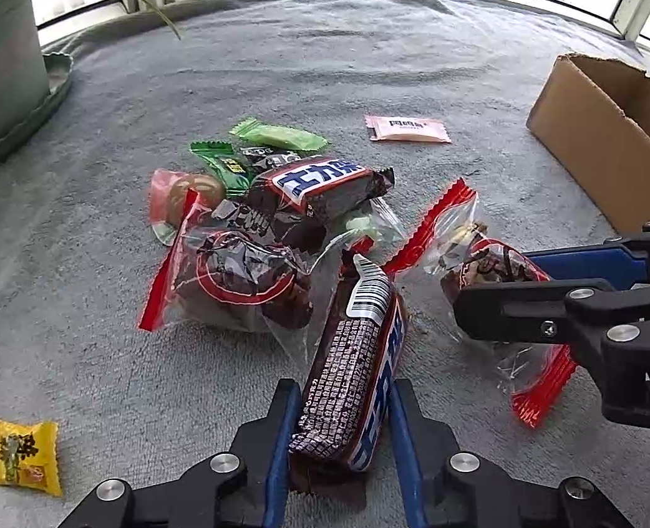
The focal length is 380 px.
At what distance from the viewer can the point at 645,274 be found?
0.328ft

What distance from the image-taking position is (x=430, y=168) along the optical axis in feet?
0.641

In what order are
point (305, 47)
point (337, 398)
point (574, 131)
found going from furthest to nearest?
1. point (305, 47)
2. point (574, 131)
3. point (337, 398)

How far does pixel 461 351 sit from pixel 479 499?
87mm

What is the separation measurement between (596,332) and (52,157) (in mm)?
273

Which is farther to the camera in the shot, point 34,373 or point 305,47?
point 305,47

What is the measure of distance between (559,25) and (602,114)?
1.511 feet

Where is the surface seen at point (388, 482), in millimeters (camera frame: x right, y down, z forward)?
(21, 73, 113)

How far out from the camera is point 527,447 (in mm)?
120

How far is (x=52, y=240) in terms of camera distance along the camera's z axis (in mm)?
156

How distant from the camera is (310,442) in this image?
91mm

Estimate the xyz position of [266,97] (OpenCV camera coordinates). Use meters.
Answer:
(-0.038, -0.105, 0.223)

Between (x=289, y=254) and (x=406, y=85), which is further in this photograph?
(x=406, y=85)

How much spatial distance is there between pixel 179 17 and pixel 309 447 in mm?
381

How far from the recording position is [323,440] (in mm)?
91

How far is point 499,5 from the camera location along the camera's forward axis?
0.425 meters

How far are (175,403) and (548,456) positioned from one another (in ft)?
0.471

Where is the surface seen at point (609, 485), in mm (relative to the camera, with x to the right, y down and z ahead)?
(120, 92, 108)

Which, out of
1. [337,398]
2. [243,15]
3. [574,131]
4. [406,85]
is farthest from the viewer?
[243,15]

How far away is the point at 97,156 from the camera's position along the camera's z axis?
0.617 ft

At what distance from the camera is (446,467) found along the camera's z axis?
0.070 m

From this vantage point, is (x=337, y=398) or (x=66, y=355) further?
(x=66, y=355)

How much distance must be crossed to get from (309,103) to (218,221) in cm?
12.6
